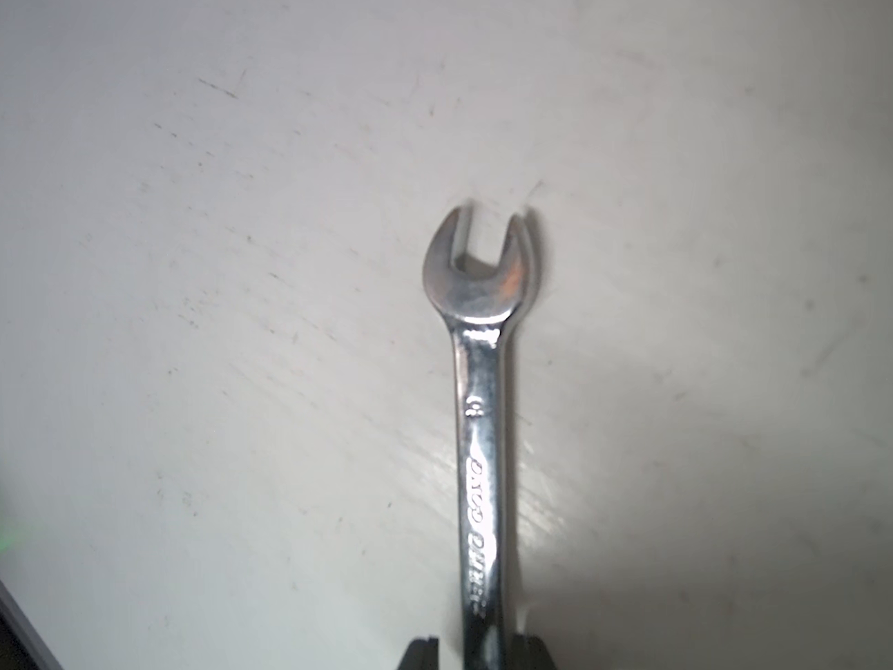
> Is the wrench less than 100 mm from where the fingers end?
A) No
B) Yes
B)
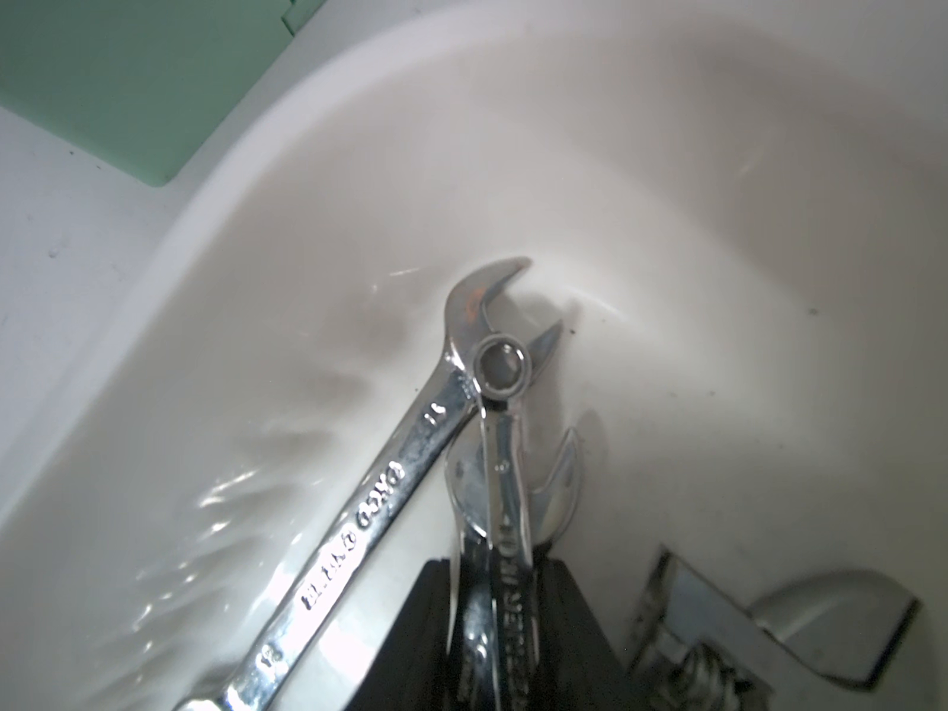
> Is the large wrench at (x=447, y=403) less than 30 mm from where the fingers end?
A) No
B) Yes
A)
